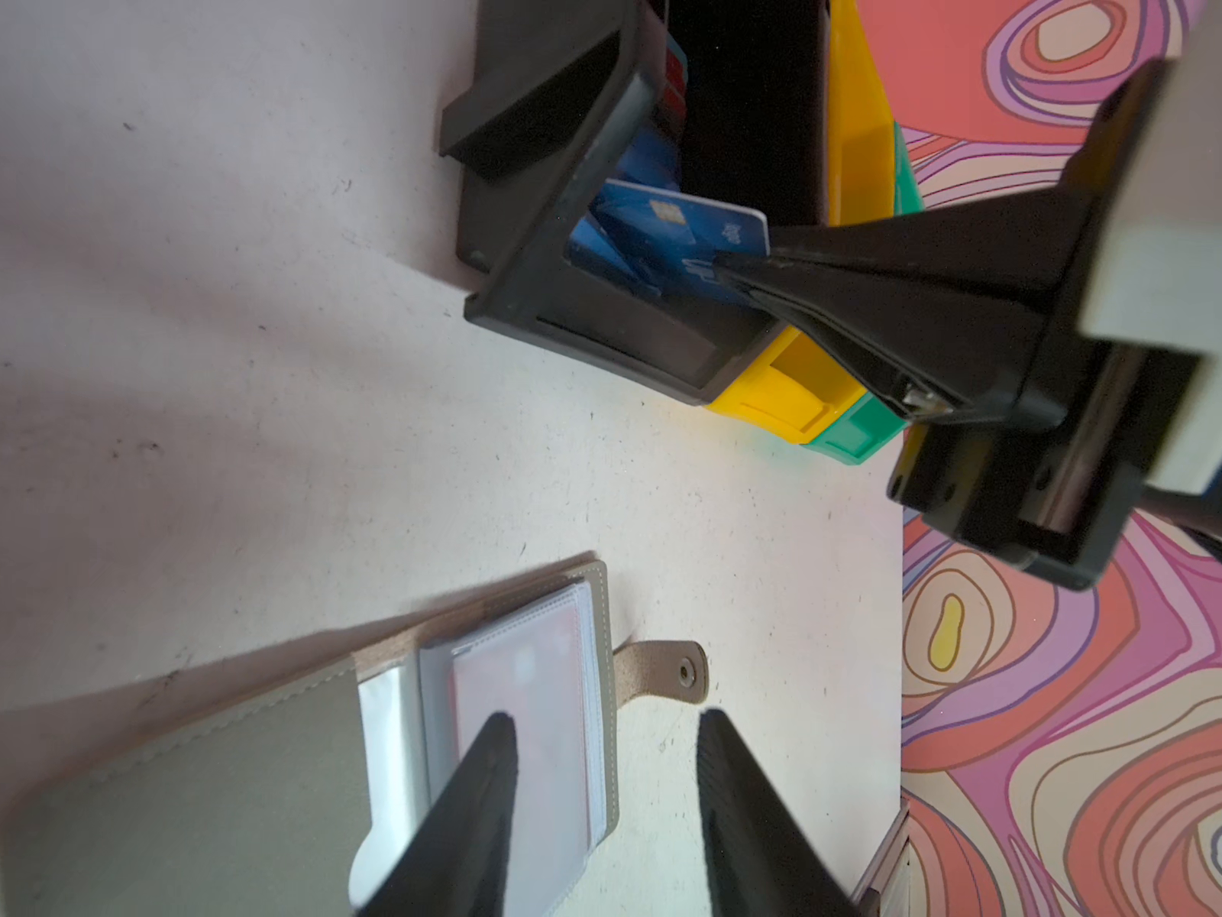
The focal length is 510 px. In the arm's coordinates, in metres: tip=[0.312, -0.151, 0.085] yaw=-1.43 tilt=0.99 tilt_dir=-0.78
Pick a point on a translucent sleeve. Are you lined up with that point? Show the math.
Translucent sleeve: at (504, 675)
Going straight down, the gripper lands at: (400, 665)
Error right in the image ≈ 0.027 m
Error up in the image ≈ -0.007 m
Image right, in the arm's axes = (cos(yaw), sin(yaw)) = (cos(-1.43), sin(-1.43)) = (0.140, -0.990)
Image up, in the arm's axes = (-sin(yaw), cos(yaw)) = (0.990, 0.140)
Move = error right × image right + error up × image up = 0.027 × (0.140, -0.990) + (-0.007) × (0.990, 0.140) = (-0.003, -0.028) m
Goal = tip + move = (0.312, -0.151) + (-0.003, -0.028) = (0.309, -0.179) m
Length of the move = √((-0.003)² + (-0.028)²) = 0.028 m
Lined up (within 0.02 m)? 0.028 ≥ 0.02, so no
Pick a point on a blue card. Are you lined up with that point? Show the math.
Blue card: at (670, 226)
Going straight down, the gripper lands at: (400, 665)
Error right in the image ≈ 0.044 m
Error up in the image ≈ 0.113 m
Image right, in the arm's axes = (cos(yaw), sin(yaw)) = (cos(-1.43), sin(-1.43)) = (0.140, -0.990)
Image up, in the arm's axes = (-sin(yaw), cos(yaw)) = (0.990, 0.140)
Move = error right × image right + error up × image up = 0.044 × (0.140, -0.990) + 0.113 × (0.990, 0.140) = (0.118, -0.028) m
Goal = tip + move = (0.312, -0.151) + (0.118, -0.028) = (0.430, -0.179) m
Length of the move = √(0.118² + (-0.028)²) = 0.121 m
Lined up (within 0.02 m)? 0.121 ≥ 0.02, so no
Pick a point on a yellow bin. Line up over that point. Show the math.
Yellow bin: at (790, 388)
Going straight down, the gripper lands at: (400, 665)
Error right in the image ≈ 0.180 m
Error up in the image ≈ 0.091 m
Image right, in the arm's axes = (cos(yaw), sin(yaw)) = (cos(-1.43), sin(-1.43)) = (0.140, -0.990)
Image up, in the arm's axes = (-sin(yaw), cos(yaw)) = (0.990, 0.140)
Move = error right × image right + error up × image up = 0.180 × (0.140, -0.990) + 0.091 × (0.990, 0.140) = (0.115, -0.165) m
Goal = tip + move = (0.312, -0.151) + (0.115, -0.165) = (0.427, -0.316) m
Length of the move = √(0.115² + (-0.165)²) = 0.201 m
Already lined up (within 0.02 m)? 0.201 ≥ 0.02, so no
